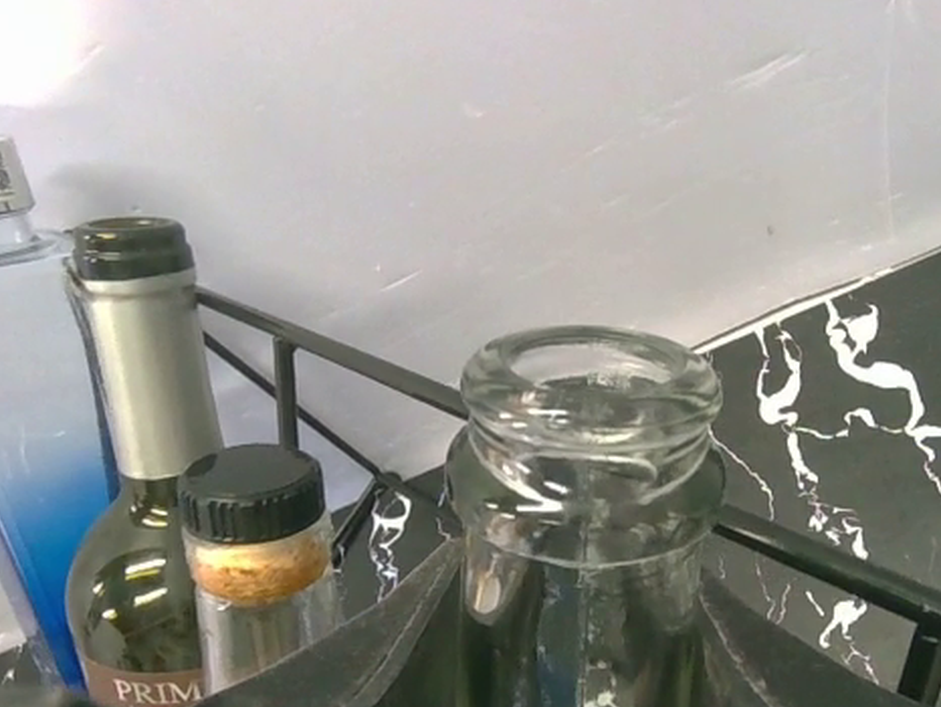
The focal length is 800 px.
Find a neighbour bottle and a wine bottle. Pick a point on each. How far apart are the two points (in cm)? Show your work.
Neighbour bottle: pixel (584, 469), depth ~ 8.5 cm
Wine bottle: pixel (132, 600), depth ~ 23.0 cm
Difference in the image plane ~ 13.7 cm
Depth difference = 23.0 - 8.5 = 14.5 cm
Straight-line distance = sqrt(difference in the image plane**2 + depth difference**2) = sqrt(13.7**2 + 14.5**2) = 19.9 cm
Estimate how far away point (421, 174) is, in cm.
30.8
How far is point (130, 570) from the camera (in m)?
0.232
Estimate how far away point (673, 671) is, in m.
0.110
